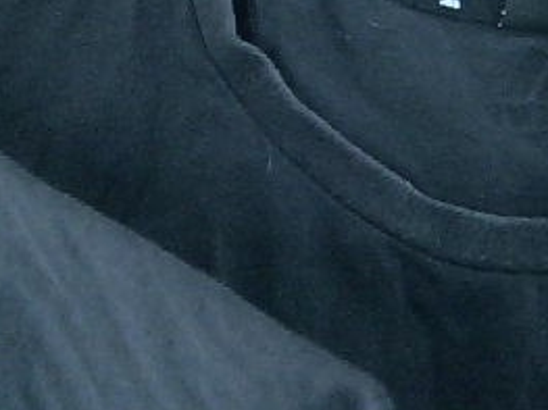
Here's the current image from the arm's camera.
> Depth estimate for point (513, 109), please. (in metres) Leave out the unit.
0.292
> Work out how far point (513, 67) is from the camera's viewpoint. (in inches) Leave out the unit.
11.7
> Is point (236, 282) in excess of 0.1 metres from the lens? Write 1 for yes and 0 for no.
1
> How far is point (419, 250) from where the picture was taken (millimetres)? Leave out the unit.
277
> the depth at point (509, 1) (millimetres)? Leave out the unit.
300
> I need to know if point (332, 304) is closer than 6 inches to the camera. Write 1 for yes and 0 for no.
0
